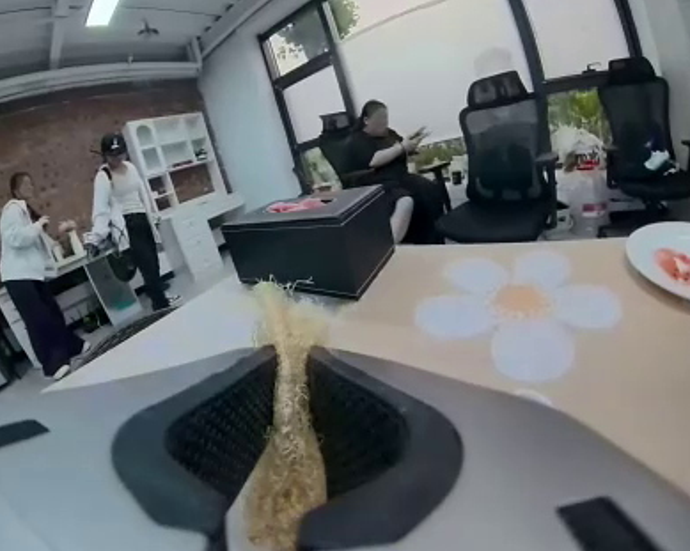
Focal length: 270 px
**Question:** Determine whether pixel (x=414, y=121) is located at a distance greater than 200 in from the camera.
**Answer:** No.

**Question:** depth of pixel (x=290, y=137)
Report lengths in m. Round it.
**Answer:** 2.85 m.

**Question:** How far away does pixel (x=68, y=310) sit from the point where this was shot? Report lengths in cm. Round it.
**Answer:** 180 cm.

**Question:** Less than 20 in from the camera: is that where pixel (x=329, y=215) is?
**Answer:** Yes.

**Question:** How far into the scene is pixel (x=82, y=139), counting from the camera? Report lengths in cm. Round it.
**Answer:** 174 cm.

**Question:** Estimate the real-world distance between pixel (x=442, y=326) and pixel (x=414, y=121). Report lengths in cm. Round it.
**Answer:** 255 cm.

